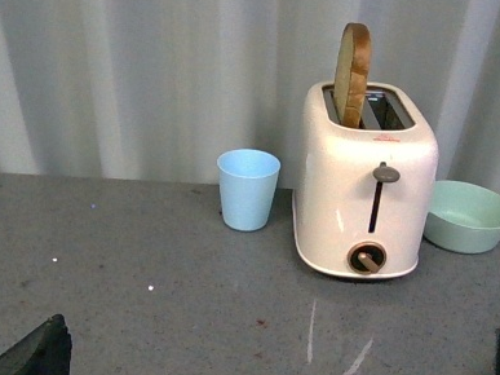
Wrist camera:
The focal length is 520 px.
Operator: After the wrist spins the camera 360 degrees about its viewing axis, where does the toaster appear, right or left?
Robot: Right
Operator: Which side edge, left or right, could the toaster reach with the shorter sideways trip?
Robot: Right
